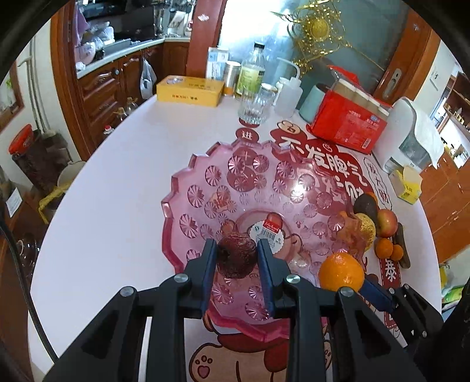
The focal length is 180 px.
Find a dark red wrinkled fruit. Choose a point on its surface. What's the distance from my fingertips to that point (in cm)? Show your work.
Where the fingertips would meet: pixel (233, 246), depth: about 13.1 cm
Dark red wrinkled fruit: pixel (235, 259), depth: about 11.8 cm
Forward = object depth - fingertip depth = 11.8 - 13.1 = -1.3 cm
Right of the fingertips: about 0.1 cm
Down from the fingertips: about 0.6 cm
Straight-line distance = sqrt(forward^2 + right^2 + down^2) = sqrt((-1.3)^2 + 0.1^2 + 0.6^2) = 1.4 cm
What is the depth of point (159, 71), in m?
1.523
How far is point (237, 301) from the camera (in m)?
0.166
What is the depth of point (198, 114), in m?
0.417
